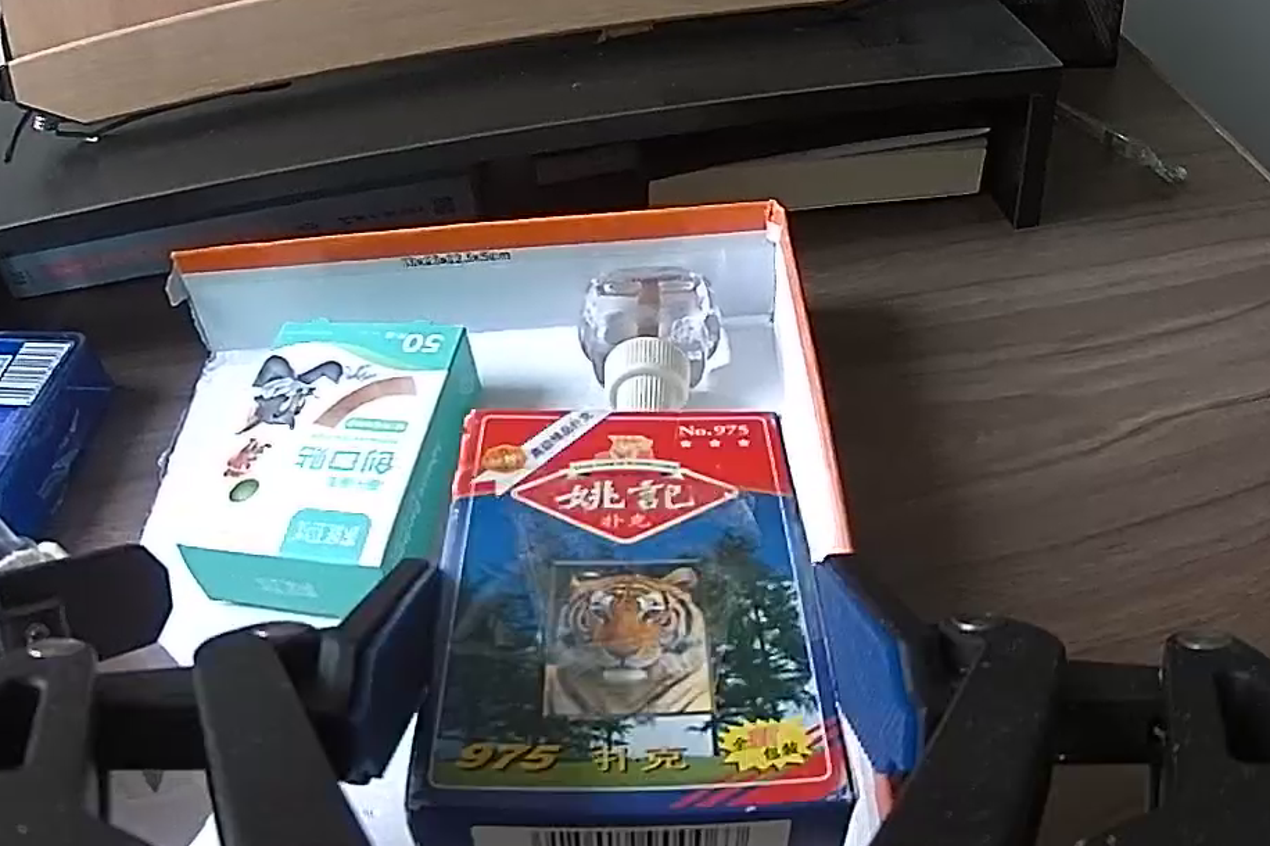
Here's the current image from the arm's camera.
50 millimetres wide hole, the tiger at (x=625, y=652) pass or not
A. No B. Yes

B.

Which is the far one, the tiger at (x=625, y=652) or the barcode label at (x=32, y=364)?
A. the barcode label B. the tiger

A.

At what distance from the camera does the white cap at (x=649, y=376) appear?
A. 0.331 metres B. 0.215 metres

A.

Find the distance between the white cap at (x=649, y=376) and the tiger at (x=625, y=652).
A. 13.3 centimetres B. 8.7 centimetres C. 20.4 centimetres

C.

